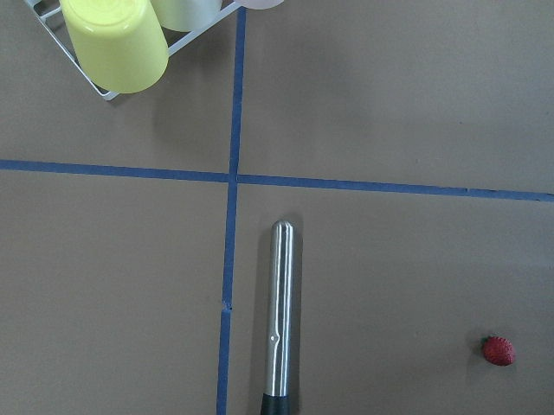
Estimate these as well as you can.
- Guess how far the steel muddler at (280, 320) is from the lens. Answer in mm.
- about 407 millimeters
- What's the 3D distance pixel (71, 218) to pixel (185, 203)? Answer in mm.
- about 114 millimeters
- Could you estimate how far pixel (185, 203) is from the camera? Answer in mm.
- about 421 millimeters
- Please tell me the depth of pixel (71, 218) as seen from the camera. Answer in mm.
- about 407 millimeters
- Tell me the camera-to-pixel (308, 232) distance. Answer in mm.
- about 433 millimeters
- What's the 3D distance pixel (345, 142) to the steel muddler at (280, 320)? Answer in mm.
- about 205 millimeters
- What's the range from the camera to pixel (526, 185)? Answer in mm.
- about 467 millimeters
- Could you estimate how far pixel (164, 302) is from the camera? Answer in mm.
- about 410 millimeters
